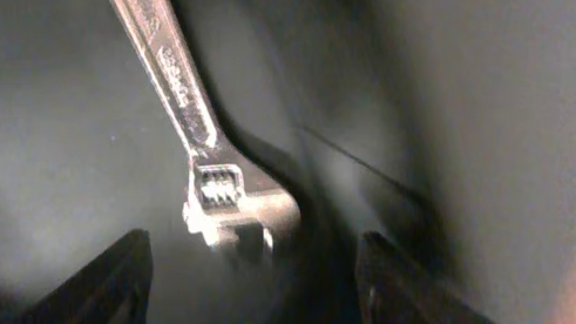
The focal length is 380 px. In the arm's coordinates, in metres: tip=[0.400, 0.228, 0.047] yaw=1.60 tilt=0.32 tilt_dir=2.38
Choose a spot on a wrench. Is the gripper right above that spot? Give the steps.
Wrench: pixel (237, 198)
Spot straight below the gripper: (222, 176)
Error right in the image ≈ 0.006 m
Error up in the image ≈ -0.010 m
Image right, in the arm's axes = (cos(yaw), sin(yaw)) = (cos(1.60), sin(1.60)) = (-0.029, 1.000)
Image up, in the arm's axes = (-sin(yaw), cos(yaw)) = (-1.000, -0.029)
Move = error right × image right + error up × image up = 0.006 × (-0.029, 1.000) + (-0.010) × (-1.000, -0.029) = (0.010, 0.006) m
New position = tip + move = (0.400, 0.228) + (0.010, 0.006) = (0.410, 0.234) m
Distance to move = √(0.010² + 0.006²) = 0.012 m
Lined up (within 0.02 m)? 0.012 < 0.02, so yes
